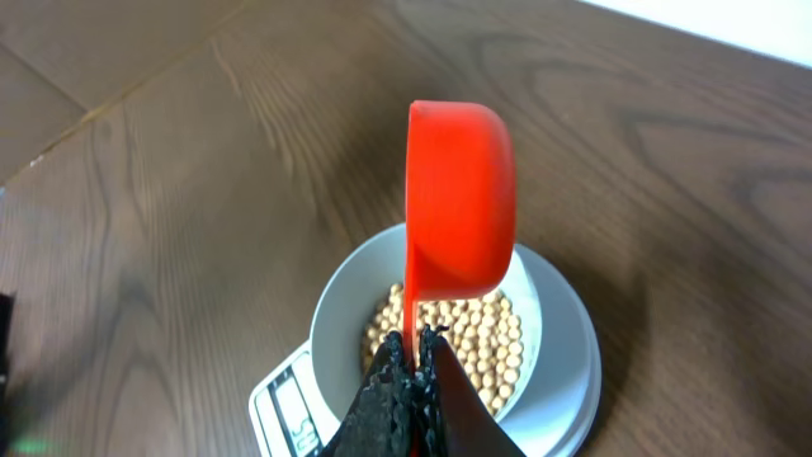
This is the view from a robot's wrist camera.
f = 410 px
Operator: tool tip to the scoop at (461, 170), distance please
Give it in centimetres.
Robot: 5.1cm.
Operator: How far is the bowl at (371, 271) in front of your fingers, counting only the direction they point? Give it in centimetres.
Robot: 14.2cm.
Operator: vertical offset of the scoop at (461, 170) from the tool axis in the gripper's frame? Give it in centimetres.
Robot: 4.2cm up.
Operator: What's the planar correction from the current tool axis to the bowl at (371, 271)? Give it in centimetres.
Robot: 1.9cm left / 5.6cm down.
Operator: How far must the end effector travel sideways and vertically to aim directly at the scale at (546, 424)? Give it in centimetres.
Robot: 7.0cm right / 10.0cm down.
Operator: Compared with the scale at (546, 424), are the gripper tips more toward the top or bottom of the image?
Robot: Top.
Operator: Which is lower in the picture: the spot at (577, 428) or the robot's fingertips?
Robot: The spot at (577, 428).
